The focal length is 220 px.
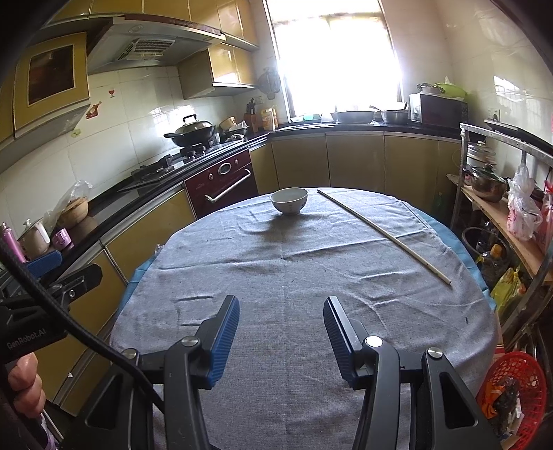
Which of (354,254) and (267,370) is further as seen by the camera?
(354,254)

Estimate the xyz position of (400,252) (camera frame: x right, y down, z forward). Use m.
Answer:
(0.272, 0.056, 0.414)

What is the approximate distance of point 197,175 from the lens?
0.89 metres

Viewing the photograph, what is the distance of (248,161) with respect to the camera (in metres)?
1.29

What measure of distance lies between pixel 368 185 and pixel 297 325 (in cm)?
140.7

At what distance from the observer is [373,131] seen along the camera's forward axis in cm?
129.6

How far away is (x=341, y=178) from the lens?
1539 mm

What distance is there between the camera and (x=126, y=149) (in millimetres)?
1025

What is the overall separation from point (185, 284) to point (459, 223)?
4.039 ft

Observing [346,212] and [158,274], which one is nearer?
[158,274]

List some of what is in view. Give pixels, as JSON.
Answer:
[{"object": "red basket", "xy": [513, 385]}]

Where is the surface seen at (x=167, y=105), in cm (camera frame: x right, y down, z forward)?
(-80.3, -90.3, 126.5)

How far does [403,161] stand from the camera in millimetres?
1287

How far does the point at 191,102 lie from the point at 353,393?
1.97 m

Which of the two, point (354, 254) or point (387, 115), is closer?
point (354, 254)

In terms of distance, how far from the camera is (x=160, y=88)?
117.5 centimetres

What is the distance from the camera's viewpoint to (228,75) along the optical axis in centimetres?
143.3

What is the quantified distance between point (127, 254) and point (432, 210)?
6.098 feet
